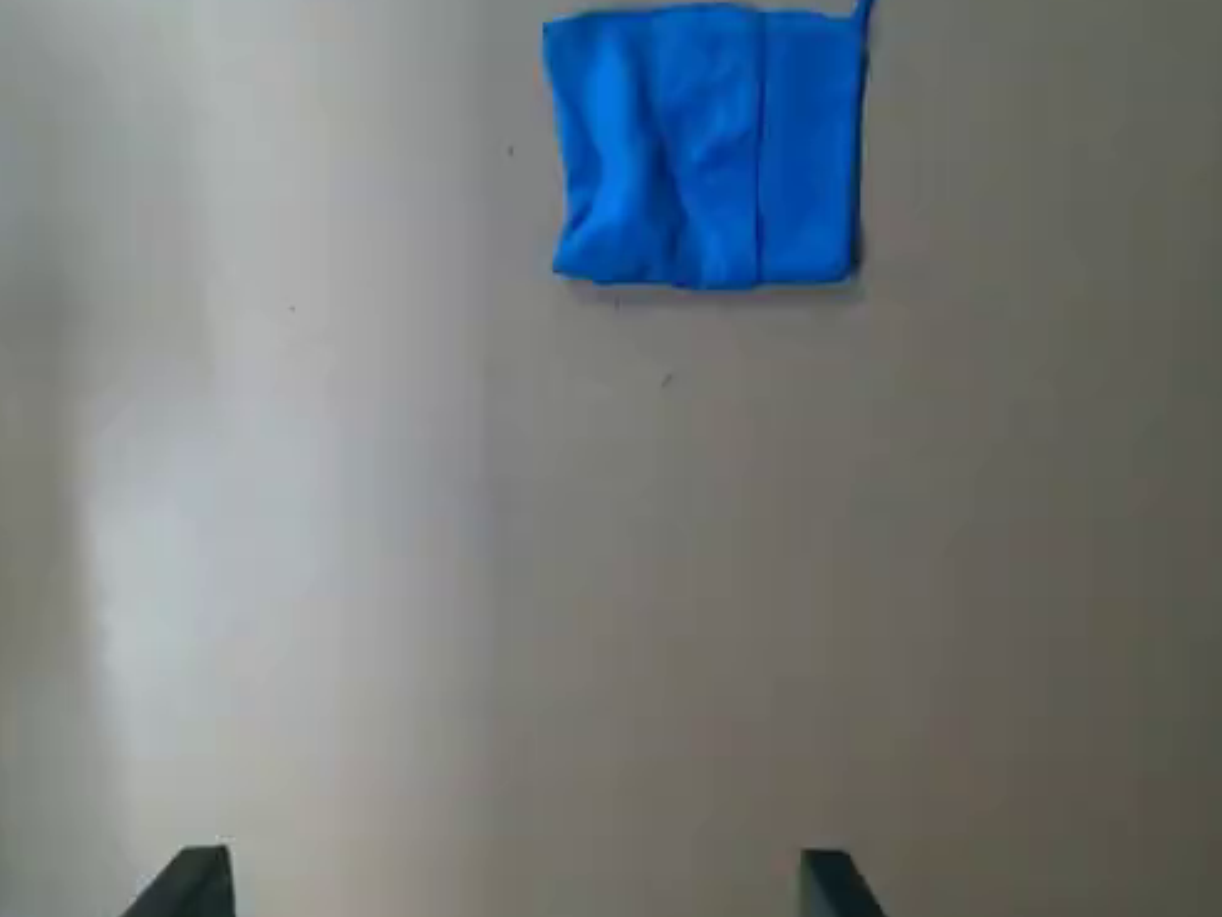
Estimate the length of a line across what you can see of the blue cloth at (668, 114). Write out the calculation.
Actual span ≈ 16.7 cm
Edges: (556, 120), (859, 106)
Apparent span = √((859 − 556)² + (120 − 106)²) = 303 px
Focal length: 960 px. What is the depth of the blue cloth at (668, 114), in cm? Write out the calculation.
Depth = focal length × actual span / apparent span = 960 × 16.7 / 303 = 52.9 cm
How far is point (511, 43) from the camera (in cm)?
52.7
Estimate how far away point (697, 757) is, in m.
0.63
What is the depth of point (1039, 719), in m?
0.62
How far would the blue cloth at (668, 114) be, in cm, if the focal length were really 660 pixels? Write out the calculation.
Depth = focal length × actual span / apparent span = 660 × 16.7 / 303 = 36.4 cm
